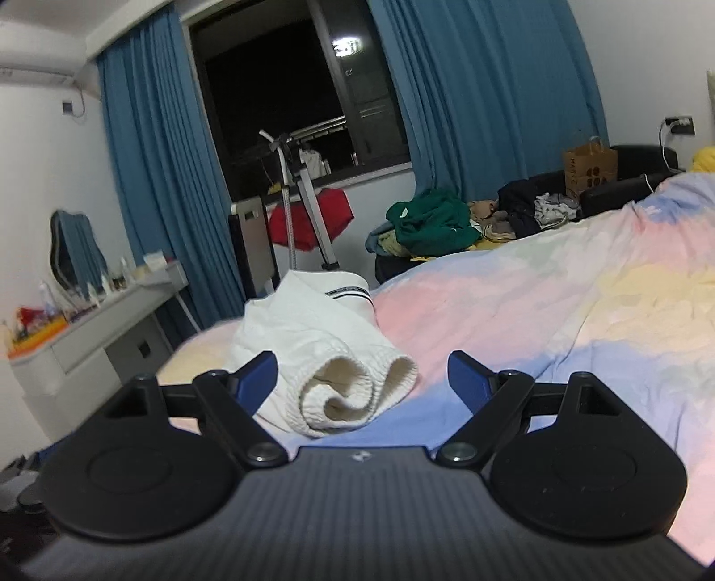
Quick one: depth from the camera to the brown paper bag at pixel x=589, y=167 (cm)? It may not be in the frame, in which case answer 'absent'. Approx. 144 centimetres
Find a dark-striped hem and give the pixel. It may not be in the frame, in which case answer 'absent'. x=348, y=293
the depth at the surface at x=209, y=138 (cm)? Approx. 179 centimetres
